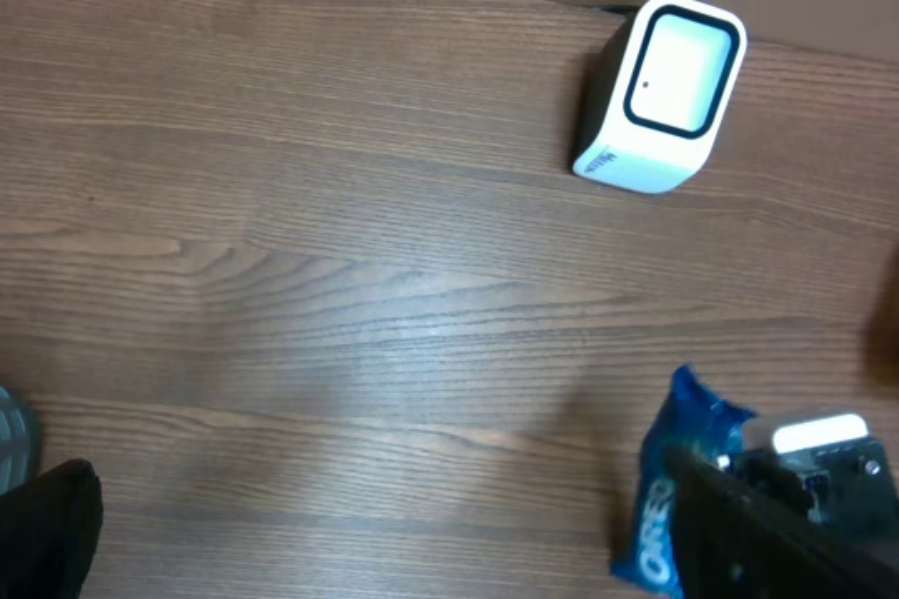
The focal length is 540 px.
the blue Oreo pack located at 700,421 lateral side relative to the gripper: Right
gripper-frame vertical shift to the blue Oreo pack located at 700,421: 0.14 metres down
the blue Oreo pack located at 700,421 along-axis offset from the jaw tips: 0.19 metres
